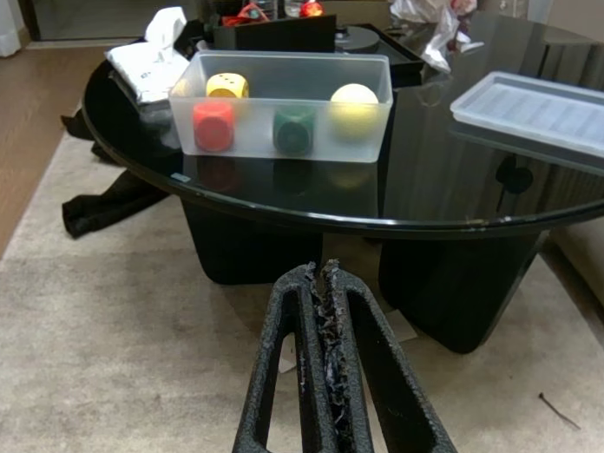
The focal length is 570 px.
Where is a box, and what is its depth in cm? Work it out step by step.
Location: (284, 122)
Edge pixels: (171, 103), (390, 109)
Span in pixels = sqrt((390 - 171)**2 + (109 - 103)**2) = 219 px
True span ~ 24.9 cm
Distance from the camera = focal length * true span / span in pixels = 570 * 24.9 / 219 = 64.8 cm
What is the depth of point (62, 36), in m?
2.508
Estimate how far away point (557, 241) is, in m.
1.220
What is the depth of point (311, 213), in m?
0.592
